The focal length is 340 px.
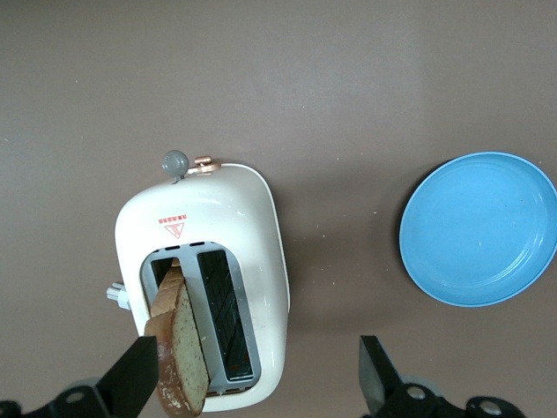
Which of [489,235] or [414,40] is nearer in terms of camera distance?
[414,40]

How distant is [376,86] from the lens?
1.338 ft

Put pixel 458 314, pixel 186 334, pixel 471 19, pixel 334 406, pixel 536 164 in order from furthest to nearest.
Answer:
pixel 334 406, pixel 458 314, pixel 536 164, pixel 471 19, pixel 186 334

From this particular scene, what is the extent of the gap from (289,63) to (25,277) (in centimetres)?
46.4

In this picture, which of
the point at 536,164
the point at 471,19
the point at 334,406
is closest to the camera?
the point at 471,19

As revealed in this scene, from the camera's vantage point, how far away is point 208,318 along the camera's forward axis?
304 mm

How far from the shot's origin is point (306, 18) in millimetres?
396

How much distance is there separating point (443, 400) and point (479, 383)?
1.602ft

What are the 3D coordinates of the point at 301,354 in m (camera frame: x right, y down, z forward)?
(0.034, 0.210, 0.487)

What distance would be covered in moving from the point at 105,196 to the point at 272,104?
0.249m

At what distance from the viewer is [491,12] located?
387mm

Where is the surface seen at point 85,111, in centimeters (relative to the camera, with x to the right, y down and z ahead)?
(-24.2, -12.2, 42.8)

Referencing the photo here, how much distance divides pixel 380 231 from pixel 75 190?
0.404 meters

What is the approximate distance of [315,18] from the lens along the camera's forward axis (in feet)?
1.297

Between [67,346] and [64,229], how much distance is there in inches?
7.08

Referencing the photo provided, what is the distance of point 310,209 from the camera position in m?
0.442

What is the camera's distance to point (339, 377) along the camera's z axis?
49.2 centimetres

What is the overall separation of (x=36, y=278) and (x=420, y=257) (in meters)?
0.529

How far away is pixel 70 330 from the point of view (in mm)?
494

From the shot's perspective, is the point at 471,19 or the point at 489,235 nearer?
the point at 471,19

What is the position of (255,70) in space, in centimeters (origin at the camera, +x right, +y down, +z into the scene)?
(-2.8, -16.5, 41.0)

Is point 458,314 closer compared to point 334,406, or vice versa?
point 458,314

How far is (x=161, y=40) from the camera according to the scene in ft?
1.335
